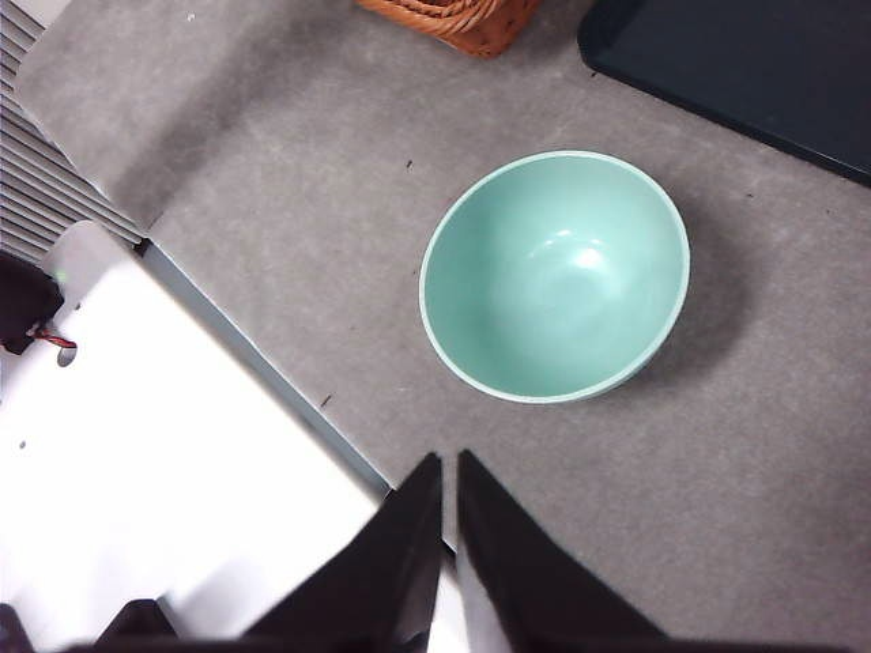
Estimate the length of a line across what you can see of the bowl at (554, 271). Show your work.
Physical size ≈ 11.8 cm
Opposite edges: (421, 277), (687, 277)
Apparent size = 687 - 421 = 266 px
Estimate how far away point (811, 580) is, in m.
0.244
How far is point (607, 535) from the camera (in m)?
0.277
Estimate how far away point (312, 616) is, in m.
0.070
